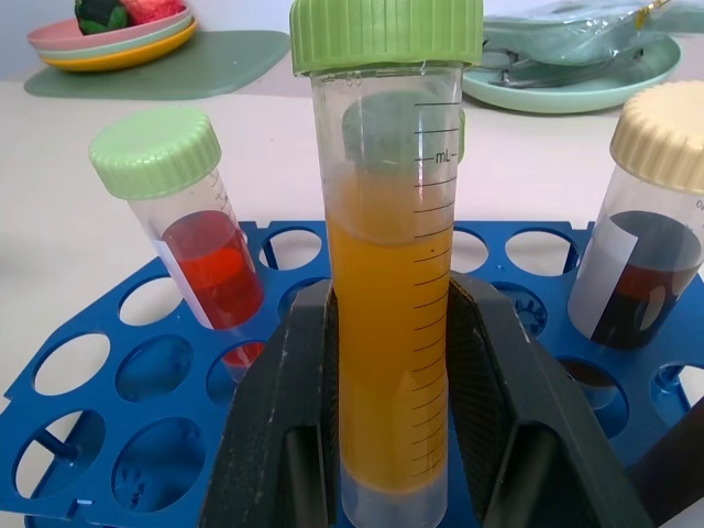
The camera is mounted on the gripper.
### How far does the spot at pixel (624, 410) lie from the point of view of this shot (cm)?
~13.9 centimeters.

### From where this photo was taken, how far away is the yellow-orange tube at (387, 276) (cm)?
~7.8 centimeters.

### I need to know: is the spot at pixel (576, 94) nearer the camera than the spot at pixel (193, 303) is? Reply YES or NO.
NO.

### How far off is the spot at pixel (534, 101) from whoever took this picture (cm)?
~33.5 centimeters.

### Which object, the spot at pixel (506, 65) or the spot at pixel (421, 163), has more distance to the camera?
The spot at pixel (506, 65).

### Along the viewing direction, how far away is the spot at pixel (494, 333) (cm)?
~7.0 centimeters.

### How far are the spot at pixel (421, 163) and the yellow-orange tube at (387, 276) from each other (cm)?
~2.1 centimeters.

